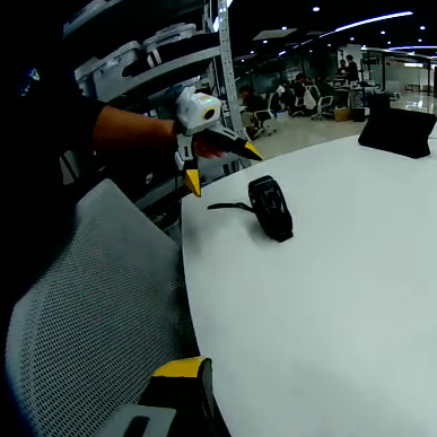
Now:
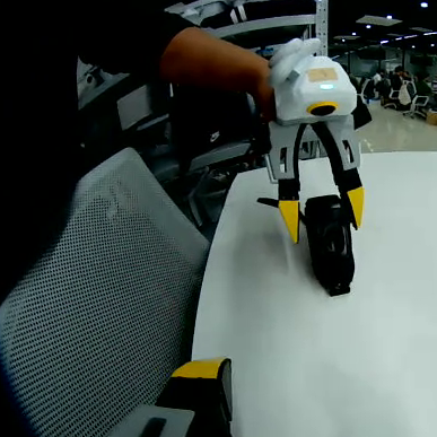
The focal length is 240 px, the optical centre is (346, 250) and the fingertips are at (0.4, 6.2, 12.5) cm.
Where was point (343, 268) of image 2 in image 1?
[285, 221]
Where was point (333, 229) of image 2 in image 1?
[271, 193]
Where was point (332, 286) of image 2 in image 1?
[278, 237]
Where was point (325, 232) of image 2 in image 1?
[266, 196]
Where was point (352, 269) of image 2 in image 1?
[291, 223]
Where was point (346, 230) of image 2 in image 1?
[280, 194]
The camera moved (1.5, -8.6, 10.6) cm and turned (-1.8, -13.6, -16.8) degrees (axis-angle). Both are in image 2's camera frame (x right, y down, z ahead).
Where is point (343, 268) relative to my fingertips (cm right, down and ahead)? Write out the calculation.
Match in image 1: (285, 221)
Lens distortion: small
With the camera's turn undone = (285, 221) rotated by (1.8, 13.6, 16.8) degrees = (354, 206)
Parallax in y = 206 − 268 = -62 px
Pixels from centre = 206 − 250 = -44 px
Depth = (focal length × move down − pixels from centre × move ahead) / parallax = (240 × (-8.6) − (-44) × 10.6) / (-62) = (-2064 − (-466.4)) / (-62) = -1597.6 / (-62) = 25.8 cm
Right of the camera = (x − centre x) × depth / focal length = (343 − 346) × 25.8 / 240 = -0.3 cm
Down from the camera = (y − centre y) × depth / focal length = (268 − 250) × 25.8 / 240 = 1.9 cm
From the fingertips = (right, down, depth) − fingertips = (-0.3, 1.9, 25.8) − (0.4, 6.2, 12.5) = (-0.7, -4.3, 13.3) cm
Would the fingertips close on that exact spot? no
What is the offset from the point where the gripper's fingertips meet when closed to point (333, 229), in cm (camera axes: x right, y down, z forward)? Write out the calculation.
Match in image 1: (271, 193)
Lens distortion: too large to triangulate
Estimated depth ≈ 23.6 cm
Right of the camera = (x − centre x) × depth / focal length = (333 − 346) × 23.6 / 240 = -1.3 cm
Down from the camera = (y − centre y) × depth / focal length = (229 − 250) × 23.6 / 240 = -2.1 cm
From the fingertips = (right, down, depth) − fingertips = (-1.3, -2.1, 23.6) − (0.4, 6.2, 12.5) = (-1.7, -8.3, 11.1) cm
Would the fingertips close on that exact spot? no
